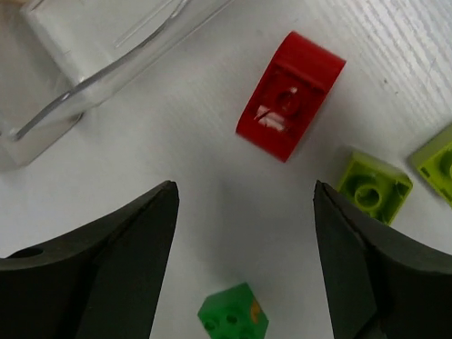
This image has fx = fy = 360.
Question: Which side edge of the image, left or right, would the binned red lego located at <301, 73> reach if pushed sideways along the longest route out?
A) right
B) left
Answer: B)

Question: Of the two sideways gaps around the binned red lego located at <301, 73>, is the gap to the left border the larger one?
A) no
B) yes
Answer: B)

